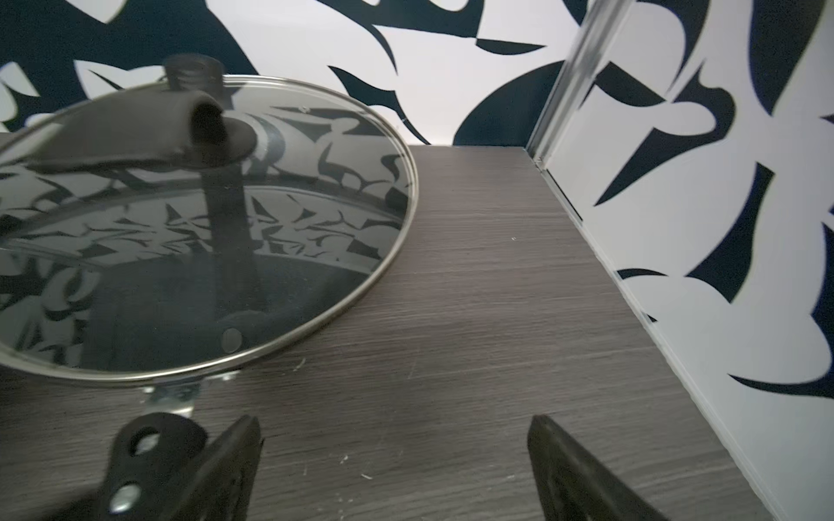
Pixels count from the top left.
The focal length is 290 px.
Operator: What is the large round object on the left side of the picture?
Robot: It is a clear glass lid with a metal rim and a dark handle on top.
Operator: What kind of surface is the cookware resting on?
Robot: The cookware is on a grey-brown surface with a wood-grain look.
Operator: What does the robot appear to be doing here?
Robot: It seems to be handling some covered cookware on a countertop.
Operator: Is the tool tip left of the pan handle located at 148,446?
Robot: no
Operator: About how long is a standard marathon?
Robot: About 42 kilometres
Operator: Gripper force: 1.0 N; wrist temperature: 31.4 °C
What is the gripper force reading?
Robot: The gripper force reads 1.0 N.
Operator: How far away does the pan handle located at 148,446 sit from the point where this was shot? Give it in m.
Robot: approx. 0.116 m
